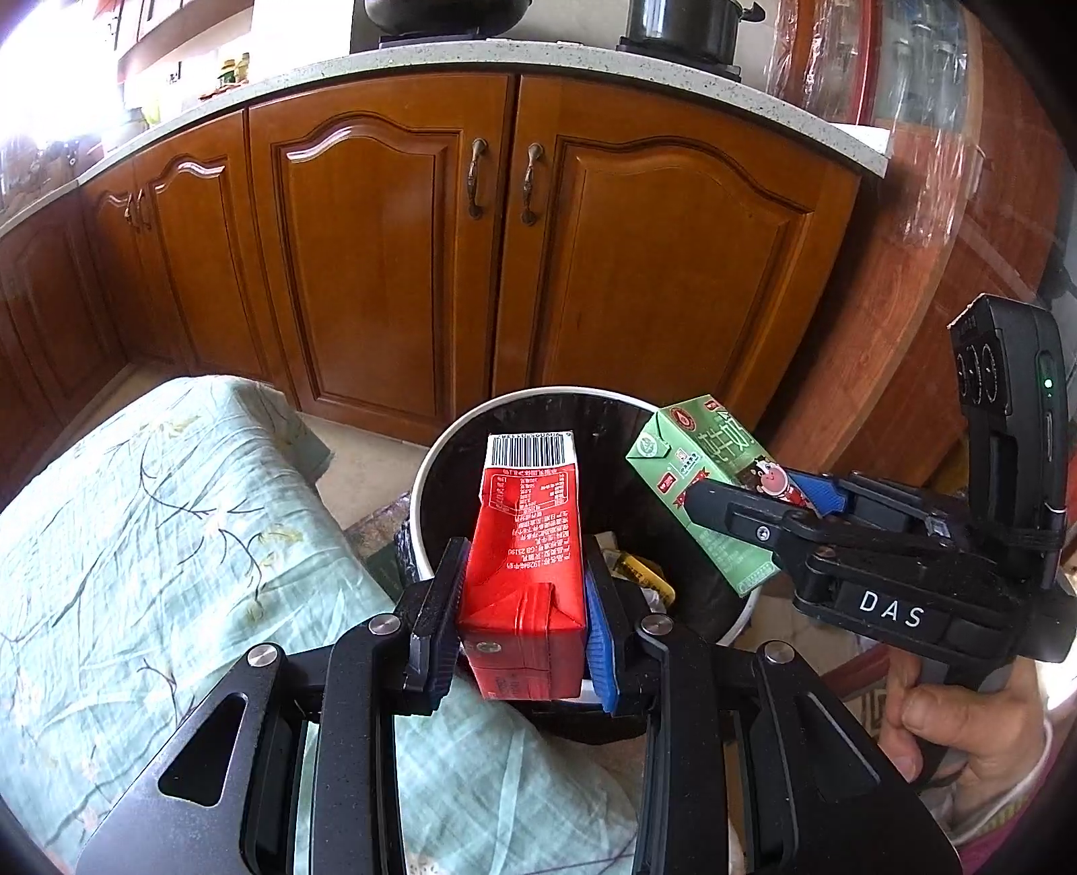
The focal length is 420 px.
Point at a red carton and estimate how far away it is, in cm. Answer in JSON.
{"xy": [522, 618], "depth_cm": 8.9}
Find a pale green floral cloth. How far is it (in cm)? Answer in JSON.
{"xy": [177, 539], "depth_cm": 18.5}
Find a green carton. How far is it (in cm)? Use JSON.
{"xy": [690, 441], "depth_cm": 15.6}
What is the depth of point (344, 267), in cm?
57.1
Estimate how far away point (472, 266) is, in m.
0.526
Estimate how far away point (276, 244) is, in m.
0.558
